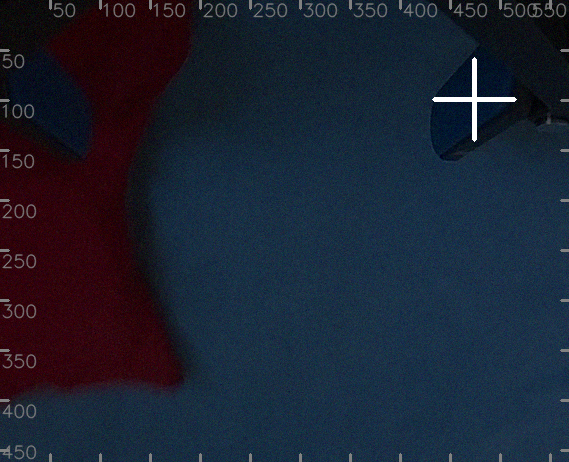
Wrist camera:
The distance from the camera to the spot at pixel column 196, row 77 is 16.1 centimetres.
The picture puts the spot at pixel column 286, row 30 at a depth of 15.0 centimetres.
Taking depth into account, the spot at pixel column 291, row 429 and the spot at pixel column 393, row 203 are 18.2 centimetres apart.
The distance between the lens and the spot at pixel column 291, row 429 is 32.7 centimetres.
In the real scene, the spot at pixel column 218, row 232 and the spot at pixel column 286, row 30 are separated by 8.0 centimetres, point to point.
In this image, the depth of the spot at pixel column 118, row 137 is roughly 16.7 centimetres.
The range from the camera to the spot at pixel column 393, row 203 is 19.7 centimetres.
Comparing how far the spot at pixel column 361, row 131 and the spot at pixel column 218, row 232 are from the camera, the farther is the spot at pixel column 218, row 232.
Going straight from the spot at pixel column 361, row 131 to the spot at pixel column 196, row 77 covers 5.1 centimetres.
